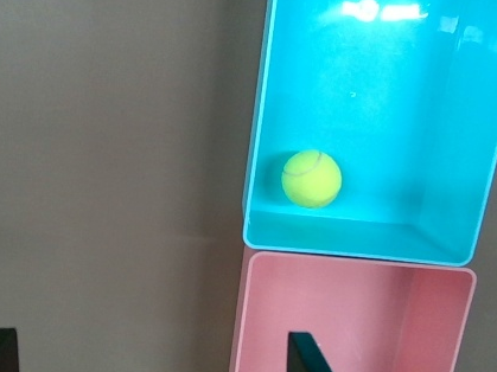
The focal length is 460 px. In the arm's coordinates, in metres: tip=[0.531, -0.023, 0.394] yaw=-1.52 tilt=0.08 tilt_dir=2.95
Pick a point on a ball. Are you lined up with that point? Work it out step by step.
Ball: pixel (311, 175)
Where the gripper would land: (180, 159)
Error right in the picture ≈ 0.143 m
Error up in the picture ≈ -0.009 m
Picture right, in the arm's axes = (cos(yaw), sin(yaw)) = (cos(-1.52), sin(-1.52)) = (0.051, -0.999)
Picture up, in the arm's axes = (-sin(yaw), cos(yaw)) = (0.999, 0.051)
Move = error right × picture right + error up × picture up = 0.143 × (0.051, -0.999) + (-0.009) × (0.999, 0.051) = (-0.002, -0.143) m
New position = tip + move = (0.531, -0.023) + (-0.002, -0.143) = (0.529, -0.166) m
Length of the move = √((-0.002)² + (-0.143)²) = 0.143 m
Lined up (within 0.02 m)? 0.143 ≥ 0.02, so no
